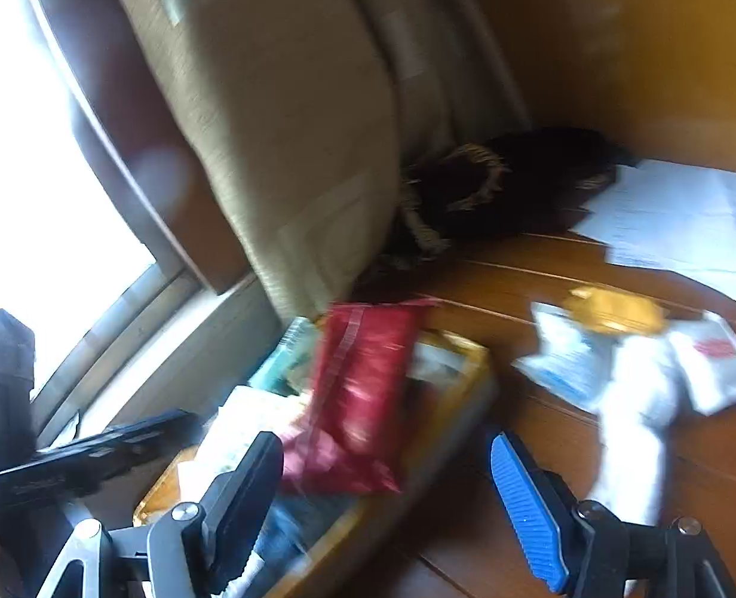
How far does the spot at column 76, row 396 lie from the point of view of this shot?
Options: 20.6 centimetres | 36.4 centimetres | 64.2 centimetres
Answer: 36.4 centimetres
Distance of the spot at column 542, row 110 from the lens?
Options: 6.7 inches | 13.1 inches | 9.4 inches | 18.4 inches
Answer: 18.4 inches
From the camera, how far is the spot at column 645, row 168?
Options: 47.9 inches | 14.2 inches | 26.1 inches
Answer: 14.2 inches
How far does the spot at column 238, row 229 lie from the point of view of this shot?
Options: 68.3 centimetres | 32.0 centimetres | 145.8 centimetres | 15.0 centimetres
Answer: 32.0 centimetres
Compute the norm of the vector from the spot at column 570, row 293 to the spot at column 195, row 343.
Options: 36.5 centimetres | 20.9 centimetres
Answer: 36.5 centimetres
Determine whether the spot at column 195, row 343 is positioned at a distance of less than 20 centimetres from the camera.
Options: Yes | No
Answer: No
